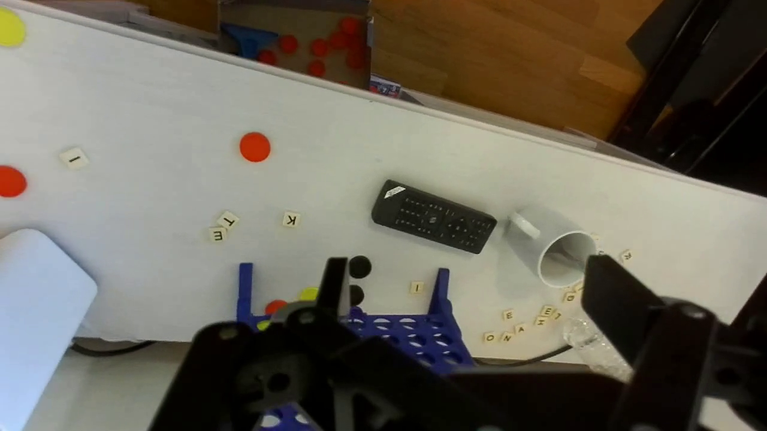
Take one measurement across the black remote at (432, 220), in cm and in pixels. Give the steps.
True span ~ 5.5 cm
Edges: (426, 238), (441, 197)
Span in pixels = sqrt((441 - 426)**2 + (238 - 197)**2) = 44 px
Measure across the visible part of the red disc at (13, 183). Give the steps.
True span ~ 3.1 cm
Edges: (13, 167), (13, 197)
Span in pixels = 197 - 167 = 30 px
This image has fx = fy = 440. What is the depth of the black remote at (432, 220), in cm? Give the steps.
Distance from the camera = focal length * true span / span in pixels = 440 * 5.5 / 44 = 55.0 cm
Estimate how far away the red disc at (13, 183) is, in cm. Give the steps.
Distance from the camera = focal length * true span / span in pixels = 440 * 3.1 / 30 = 45.5 cm
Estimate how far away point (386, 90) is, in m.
0.926
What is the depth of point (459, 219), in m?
0.557
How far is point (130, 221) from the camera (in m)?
0.487
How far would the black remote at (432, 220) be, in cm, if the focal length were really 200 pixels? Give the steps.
Distance from the camera = focal length * true span / span in pixels = 200 * 5.5 / 44 = 25.0 cm
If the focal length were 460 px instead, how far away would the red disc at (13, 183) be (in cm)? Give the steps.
Distance from the camera = focal length * true span / span in pixels = 460 * 3.1 / 30 = 47.5 cm
